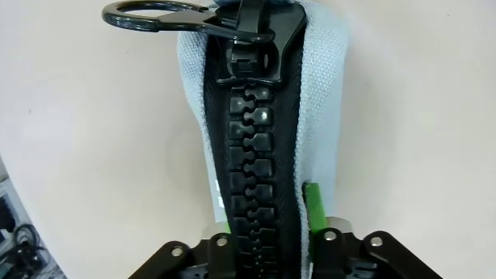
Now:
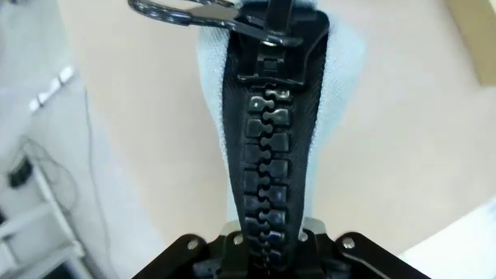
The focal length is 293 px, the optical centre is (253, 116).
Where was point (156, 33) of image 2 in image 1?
[63, 37]
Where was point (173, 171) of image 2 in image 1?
[83, 235]
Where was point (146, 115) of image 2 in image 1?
[47, 158]
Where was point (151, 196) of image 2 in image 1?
[60, 248]
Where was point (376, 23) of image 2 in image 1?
[437, 118]
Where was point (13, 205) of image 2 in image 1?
out of view
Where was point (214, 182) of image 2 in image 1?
[135, 262]
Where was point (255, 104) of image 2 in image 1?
moved
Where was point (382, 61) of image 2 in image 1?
[420, 175]
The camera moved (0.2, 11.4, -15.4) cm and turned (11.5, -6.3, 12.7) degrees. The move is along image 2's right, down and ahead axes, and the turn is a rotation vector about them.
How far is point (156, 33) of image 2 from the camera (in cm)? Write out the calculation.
In image 1: (63, 37)
Lens distortion: too large to triangulate
Estimated depth ≈ 34.7 cm
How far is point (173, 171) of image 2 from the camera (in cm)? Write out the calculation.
In image 1: (83, 235)
Lens distortion: too large to triangulate
Estimated depth ≈ 36.9 cm
